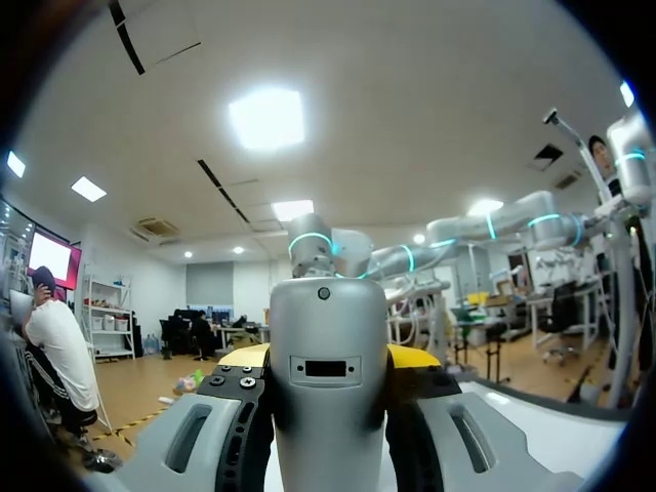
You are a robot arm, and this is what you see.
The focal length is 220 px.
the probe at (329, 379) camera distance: 0.07 meters
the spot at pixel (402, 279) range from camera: 1.52 meters
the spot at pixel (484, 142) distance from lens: 1.84 meters
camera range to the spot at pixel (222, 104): 1.30 meters
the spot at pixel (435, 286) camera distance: 1.92 meters
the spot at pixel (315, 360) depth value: 0.07 meters
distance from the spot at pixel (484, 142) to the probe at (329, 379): 2.84 meters
